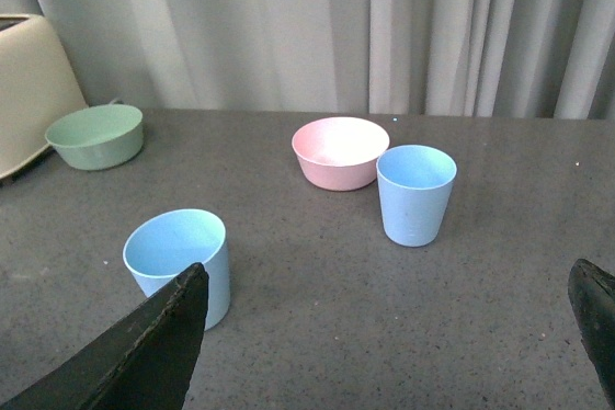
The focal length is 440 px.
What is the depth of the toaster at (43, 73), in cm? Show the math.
True size ≈ 19.1 cm
Edge pixels: (43, 16), (43, 151)
Apparent size = 151 − 16 = 135 px
Distance = focal length × true size ÷ apparent size = 440 × 19.1 ÷ 135 = 62.3 cm
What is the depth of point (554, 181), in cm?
54.9
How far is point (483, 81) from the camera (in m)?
0.67
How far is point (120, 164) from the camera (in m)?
0.59
